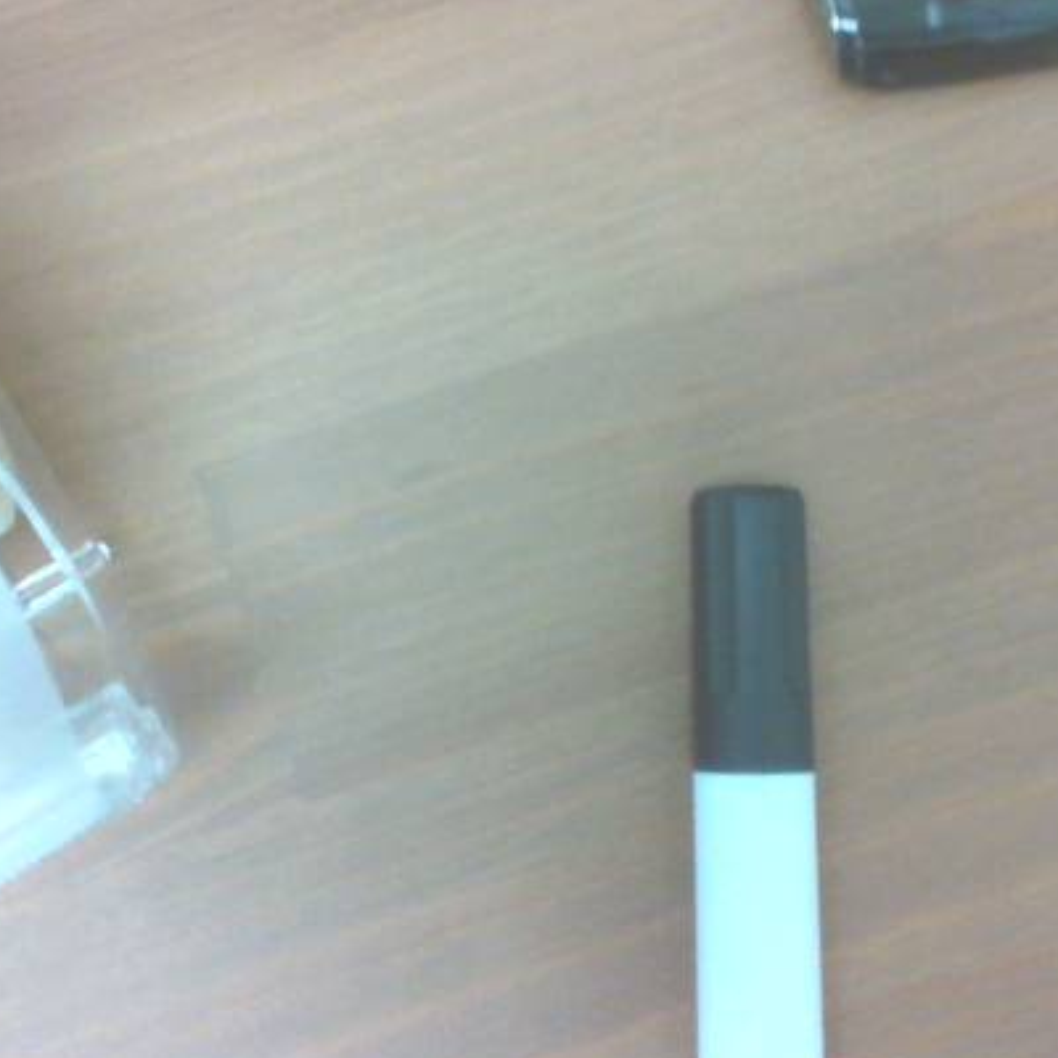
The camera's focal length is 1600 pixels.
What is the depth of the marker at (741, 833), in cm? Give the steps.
True size ≈ 1.4 cm
Edges: (697, 835), (816, 832)
Apparent size = √((816 - 697)² + (835 - 832)²) = 119 px
Depth = focal length × true size / apparent size = 1600 × 1.4 / 119 = 18.8 cm
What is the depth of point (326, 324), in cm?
20.9
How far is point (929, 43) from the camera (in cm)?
20.5
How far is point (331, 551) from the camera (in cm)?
20.7
